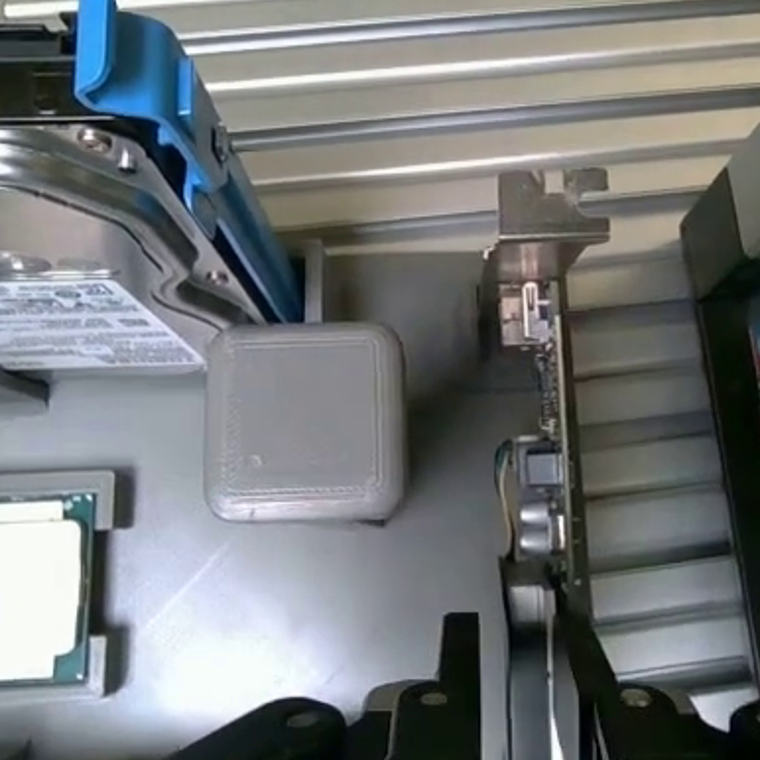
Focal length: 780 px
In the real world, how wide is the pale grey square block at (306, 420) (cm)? 2.8
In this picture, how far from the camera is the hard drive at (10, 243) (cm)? 13.1
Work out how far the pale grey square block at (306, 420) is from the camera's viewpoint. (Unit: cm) 10.7
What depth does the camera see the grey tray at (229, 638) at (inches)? 9.1
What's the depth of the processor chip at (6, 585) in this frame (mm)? 219
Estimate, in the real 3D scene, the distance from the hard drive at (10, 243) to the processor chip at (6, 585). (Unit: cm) 13.3
